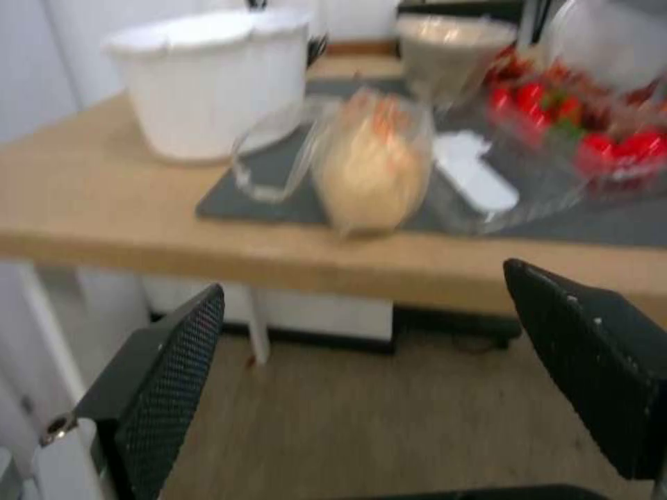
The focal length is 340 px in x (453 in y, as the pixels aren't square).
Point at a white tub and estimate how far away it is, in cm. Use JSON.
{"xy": [205, 75], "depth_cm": 30.7}
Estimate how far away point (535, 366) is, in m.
1.04
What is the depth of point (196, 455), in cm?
89.0
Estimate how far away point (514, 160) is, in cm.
28.5
